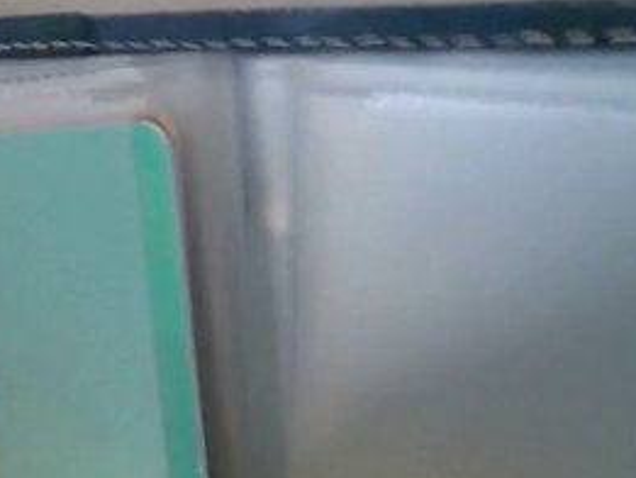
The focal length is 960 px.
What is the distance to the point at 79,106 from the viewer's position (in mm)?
92

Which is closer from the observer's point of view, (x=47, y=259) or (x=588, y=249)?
(x=588, y=249)

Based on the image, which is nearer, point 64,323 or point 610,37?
point 610,37

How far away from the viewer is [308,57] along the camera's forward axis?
0.085 m

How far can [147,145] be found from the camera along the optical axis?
0.085 m

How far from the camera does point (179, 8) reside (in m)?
0.096

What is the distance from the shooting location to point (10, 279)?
0.096m

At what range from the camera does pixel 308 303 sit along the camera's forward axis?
0.277 feet

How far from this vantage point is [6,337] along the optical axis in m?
0.098

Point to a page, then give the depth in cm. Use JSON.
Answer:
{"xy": [67, 354], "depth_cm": 9.4}

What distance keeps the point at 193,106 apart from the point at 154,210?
1.0cm

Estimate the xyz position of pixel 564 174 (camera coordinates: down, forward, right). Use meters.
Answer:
(-0.004, 0.072, 0.018)

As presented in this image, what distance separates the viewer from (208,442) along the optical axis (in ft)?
0.293

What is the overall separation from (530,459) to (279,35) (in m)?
0.042

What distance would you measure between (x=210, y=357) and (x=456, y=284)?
0.025m

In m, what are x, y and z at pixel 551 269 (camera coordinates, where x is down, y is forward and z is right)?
(0.002, 0.073, 0.017)

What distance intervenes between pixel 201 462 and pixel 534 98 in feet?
0.140
